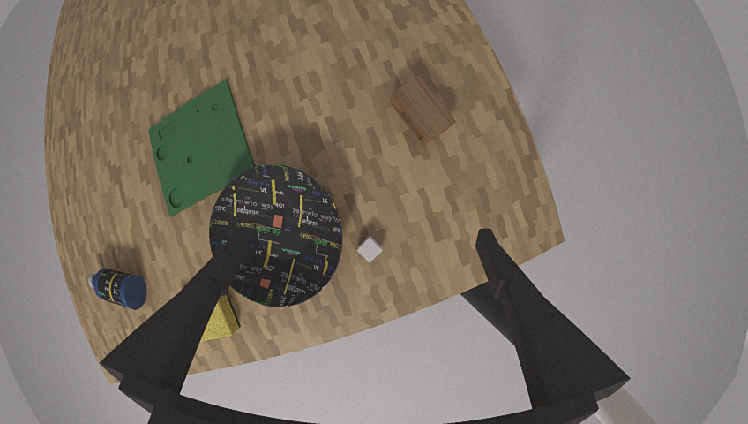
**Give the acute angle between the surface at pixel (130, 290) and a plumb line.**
about 0°

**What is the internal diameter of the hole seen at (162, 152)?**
about 1.2 inches

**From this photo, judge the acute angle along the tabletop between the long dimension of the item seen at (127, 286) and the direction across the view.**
about 2°

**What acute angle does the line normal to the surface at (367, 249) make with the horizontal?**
about 90°

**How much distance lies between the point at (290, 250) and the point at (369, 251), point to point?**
about 4.9 inches

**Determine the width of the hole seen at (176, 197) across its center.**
about 1.4 inches

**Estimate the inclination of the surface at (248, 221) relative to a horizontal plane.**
about 37°

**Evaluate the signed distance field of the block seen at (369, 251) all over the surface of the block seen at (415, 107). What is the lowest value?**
about 6.2 inches

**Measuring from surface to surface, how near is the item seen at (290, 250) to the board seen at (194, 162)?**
about 1.4 inches

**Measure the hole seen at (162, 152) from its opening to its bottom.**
about 0.2 inches

